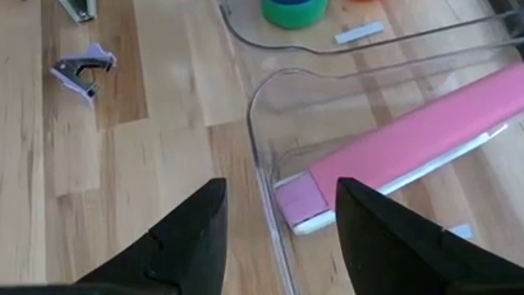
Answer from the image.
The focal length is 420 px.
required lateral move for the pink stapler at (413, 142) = Right.
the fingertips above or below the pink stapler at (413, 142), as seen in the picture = Below.
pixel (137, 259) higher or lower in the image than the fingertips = Lower.
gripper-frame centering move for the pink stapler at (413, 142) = Right: 8.9 centimetres, then down: 4.2 centimetres.
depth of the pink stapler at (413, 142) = 24.9 centimetres.
